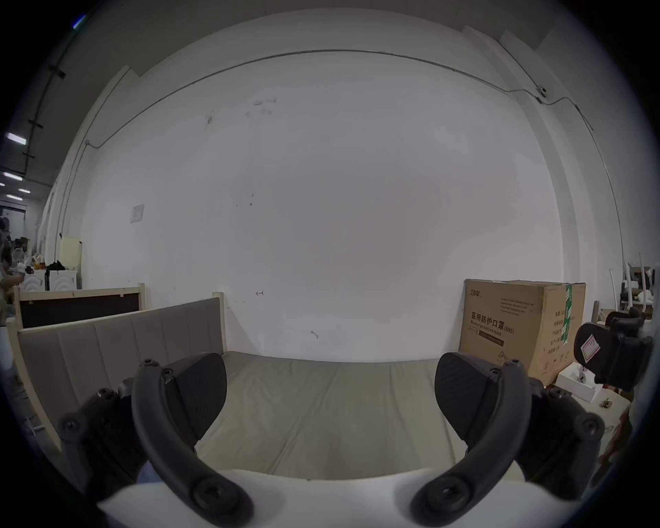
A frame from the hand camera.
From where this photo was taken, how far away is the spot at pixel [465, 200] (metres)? 1.040
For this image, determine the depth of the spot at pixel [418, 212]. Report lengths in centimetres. 106.5
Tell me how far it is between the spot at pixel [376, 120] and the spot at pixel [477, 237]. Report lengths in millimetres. 1045
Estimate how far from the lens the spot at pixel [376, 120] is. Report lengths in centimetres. 109.2
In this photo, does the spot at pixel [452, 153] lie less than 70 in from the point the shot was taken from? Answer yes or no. Yes.
